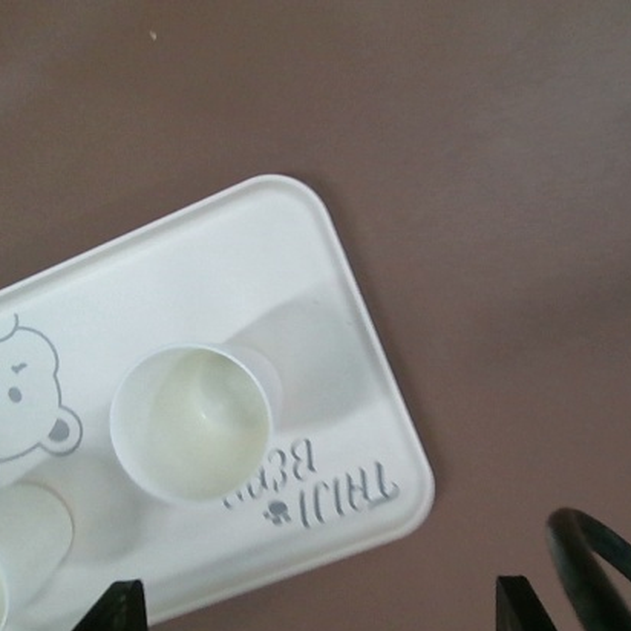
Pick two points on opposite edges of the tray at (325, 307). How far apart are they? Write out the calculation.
Actual size ≈ 22.4 cm
Edge pixels: (74, 259), (211, 602)
Size in the image = √((211 − 74)² + (602 − 259)²) = 369 px
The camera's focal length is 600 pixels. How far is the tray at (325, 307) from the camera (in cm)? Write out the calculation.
Depth = focal length × actual size ÷ size in the image = 600 × 22.4 ÷ 369 = 36.4 cm
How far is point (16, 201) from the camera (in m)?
0.344
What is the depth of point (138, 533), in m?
0.370
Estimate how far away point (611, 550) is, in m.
0.137
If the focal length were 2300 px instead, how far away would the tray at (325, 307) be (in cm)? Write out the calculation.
Depth = focal length × actual size ÷ size in the image = 2300 × 22.4 ÷ 369 = 139.6 cm
